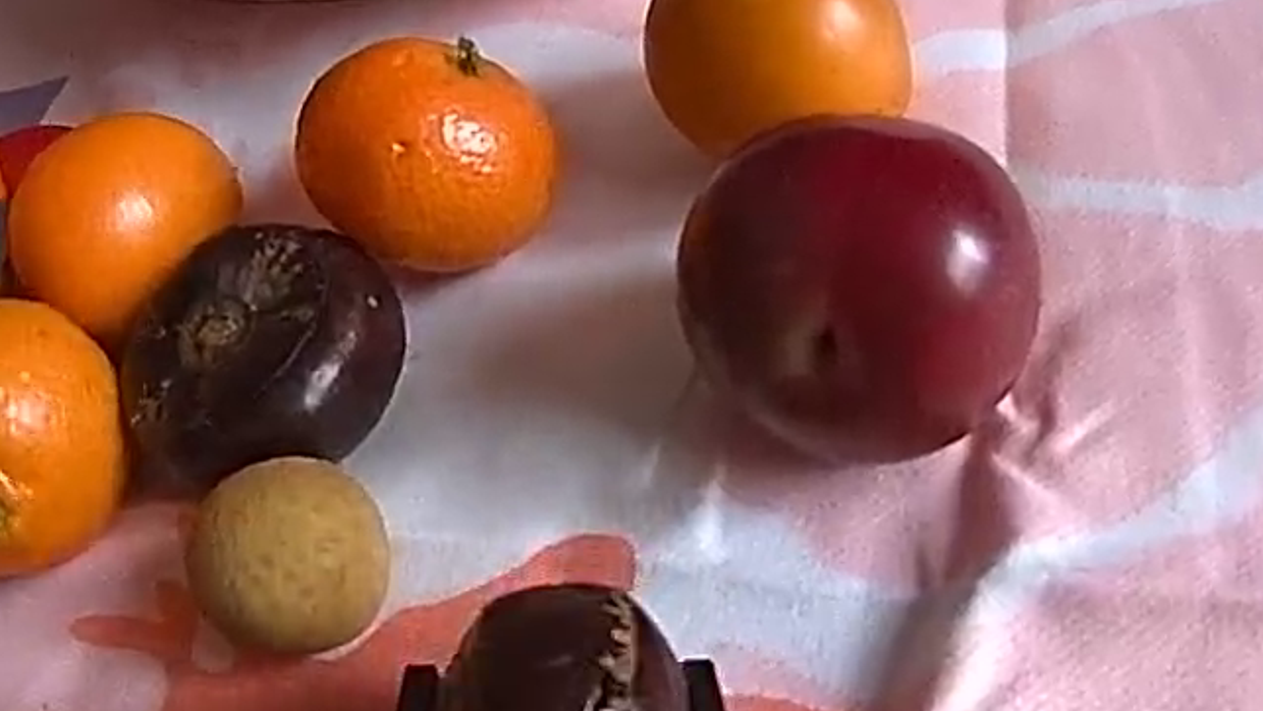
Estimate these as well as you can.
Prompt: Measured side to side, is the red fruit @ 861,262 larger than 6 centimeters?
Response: no

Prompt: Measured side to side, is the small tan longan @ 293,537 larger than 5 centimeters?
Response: no

